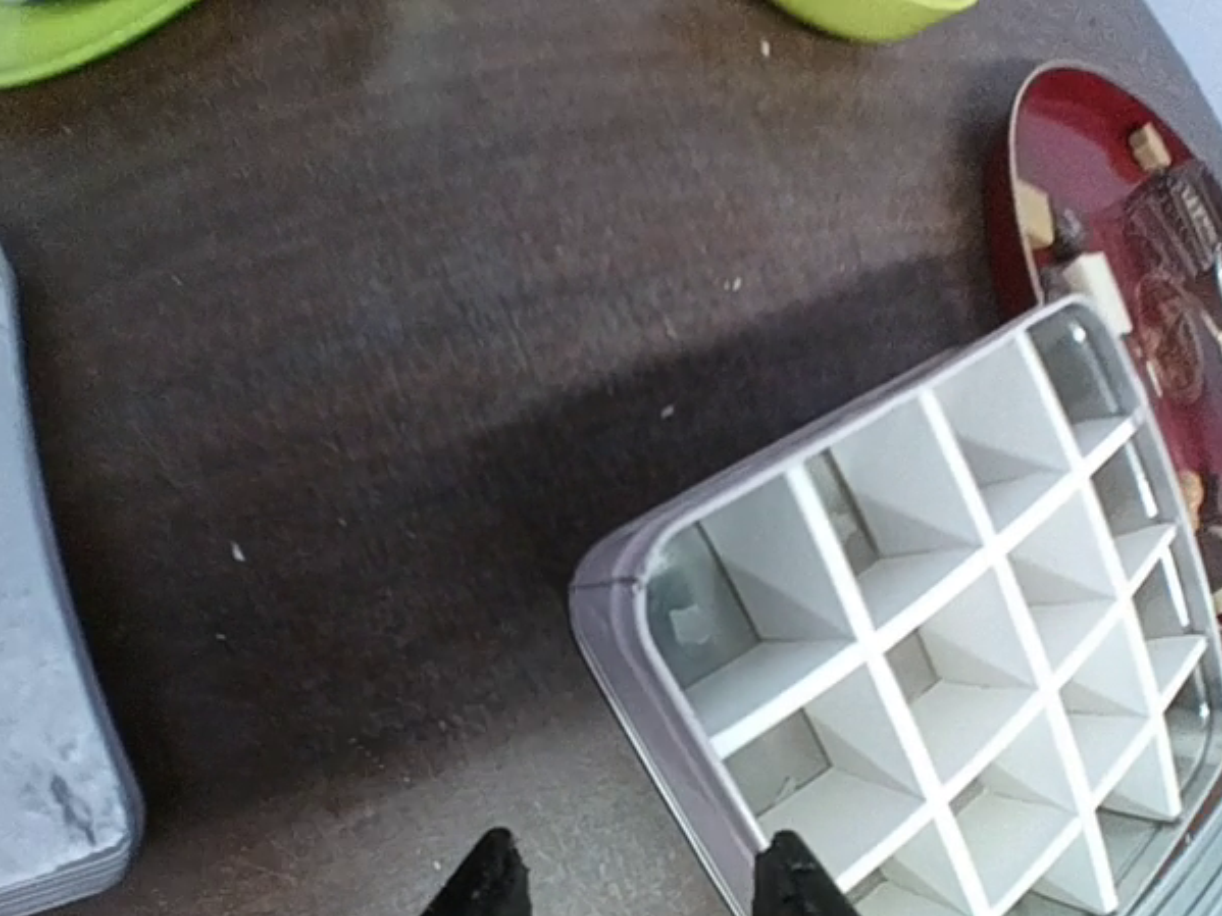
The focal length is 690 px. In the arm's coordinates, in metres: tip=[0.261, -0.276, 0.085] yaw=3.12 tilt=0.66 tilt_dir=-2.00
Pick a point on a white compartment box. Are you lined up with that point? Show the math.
White compartment box: at (904, 608)
Where the gripper would land if lowered vertically: (551, 764)
Gap right in the picture ≈ 0.072 m
Gap up in the picture ≈ 0.040 m
Picture right, in the arm's axes = (cos(yaw), sin(yaw)) = (cos(3.12), sin(3.12)) = (-1.000, 0.022)
Picture up, in the arm's axes = (-sin(yaw), cos(yaw)) = (-0.022, -1.000)
Move = gap right · picture right + gap up · picture up = 0.072 · (-1.000, 0.022) + 0.040 · (-0.022, -1.000) = (-0.073, -0.038) m
Goal = tip + move = (0.261, -0.276) + (-0.073, -0.038) = (0.188, -0.314) m
Distance to move = √((-0.073)² + (-0.038)²) = 0.082 m
Lined up (within 0.02 m)? 0.082 ≥ 0.02, so no
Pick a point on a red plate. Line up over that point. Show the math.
Red plate: at (1072, 119)
Where the gripper would land if lowered vertically: (551, 764)
Gap right in the picture ≈ 0.261 m
Gap up in the picture ≈ 0.288 m
Picture right, in the arm's axes = (cos(yaw), sin(yaw)) = (cos(3.12), sin(3.12)) = (-1.000, 0.022)
Picture up, in the arm's axes = (-sin(yaw), cos(yaw)) = (-0.022, -1.000)
Move = gap right · picture right + gap up · picture up = 0.261 · (-1.000, 0.022) + 0.288 · (-0.022, -1.000) = (-0.267, -0.282) m
Goal = tip + move = (0.261, -0.276) + (-0.267, -0.282) = (-0.006, -0.558) m
Distance to move = √((-0.267)² + (-0.282)²) = 0.388 m
Lined up before moving (within 0.02 m)? 0.388 ≥ 0.02, so no
